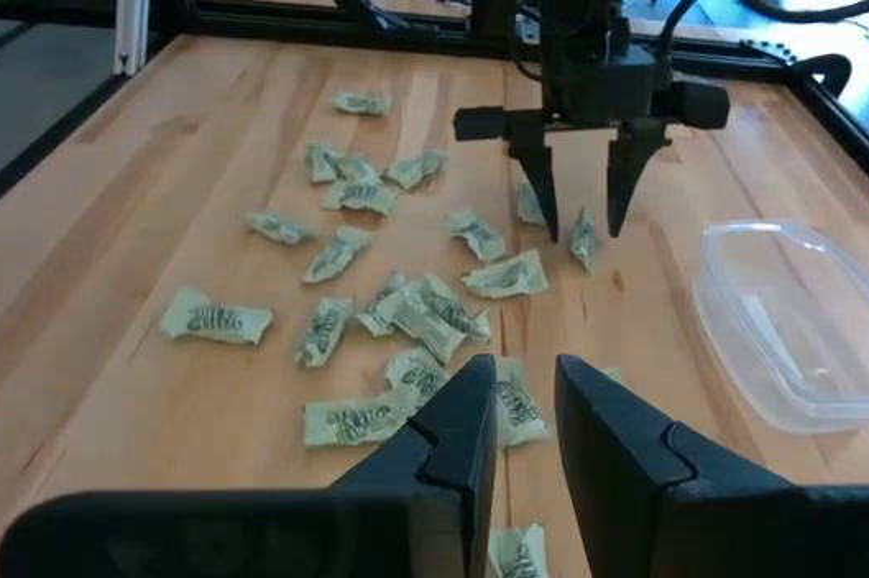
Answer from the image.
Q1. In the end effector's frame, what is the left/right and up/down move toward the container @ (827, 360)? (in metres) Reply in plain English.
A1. To line the gripper up with the container @ (827, 360) in its own frame, it should move 0.207 metres to the right and 0.103 metres down.

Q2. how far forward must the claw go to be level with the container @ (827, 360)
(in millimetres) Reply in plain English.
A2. Counting only the direction the gripper points, the container @ (827, 360) is ahead of the jaw tips by 207 millimetres.

